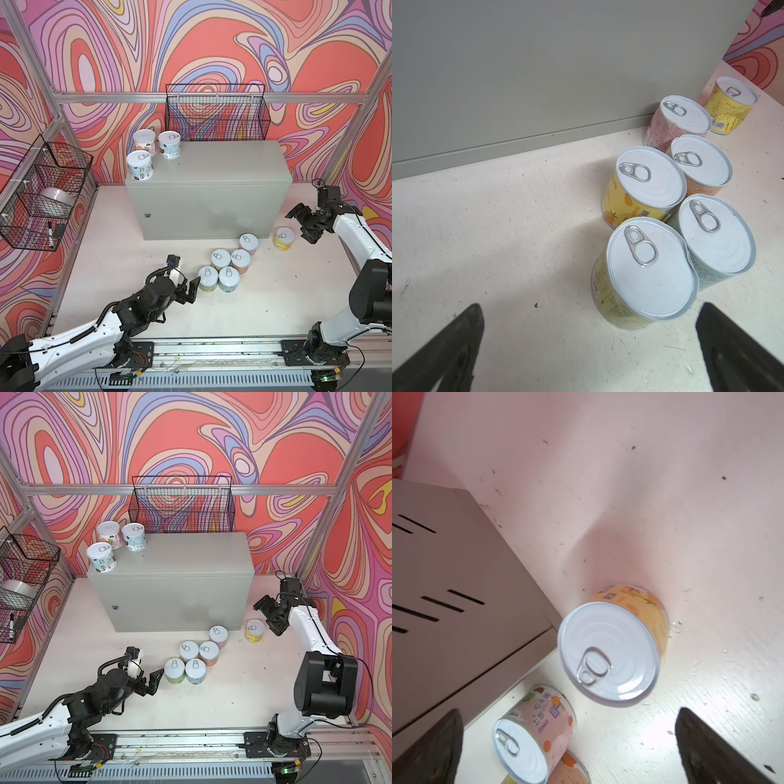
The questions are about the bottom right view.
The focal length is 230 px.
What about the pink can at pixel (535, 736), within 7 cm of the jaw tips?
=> no
